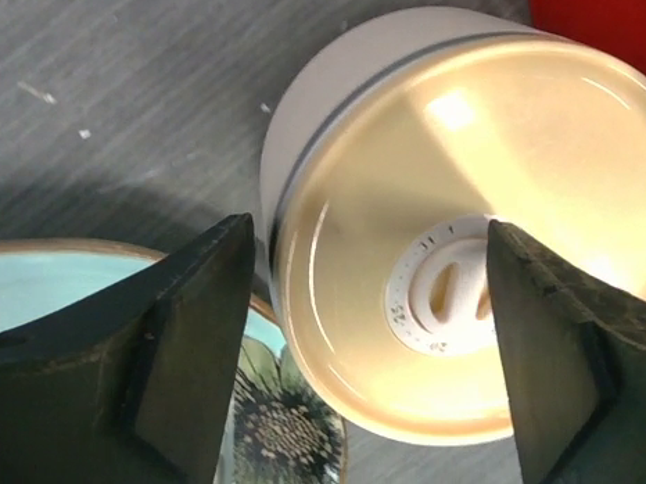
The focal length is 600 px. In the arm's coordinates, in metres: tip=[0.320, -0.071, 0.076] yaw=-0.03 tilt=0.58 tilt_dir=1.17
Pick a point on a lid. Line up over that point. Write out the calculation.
Lid: at (514, 129)
Where the gripper would land: (368, 229)
Offset right in the picture ≈ 0.034 m
Offset up in the picture ≈ 0.025 m
Picture right, in the arm's axes = (cos(yaw), sin(yaw)) = (cos(-0.03), sin(-0.03)) = (1.000, -0.030)
Picture up, in the arm's axes = (-sin(yaw), cos(yaw)) = (0.030, 1.000)
Move = offset right × picture right + offset up × picture up = 0.034 × (1.000, -0.030) + 0.025 × (0.030, 1.000) = (0.035, 0.024) m
Goal = tip + move = (0.320, -0.071) + (0.035, 0.024) = (0.355, -0.047) m
Distance to move = √(0.035² + 0.024²) = 0.042 m
Already lined up (within 0.02 m)? 0.042 ≥ 0.02, so no
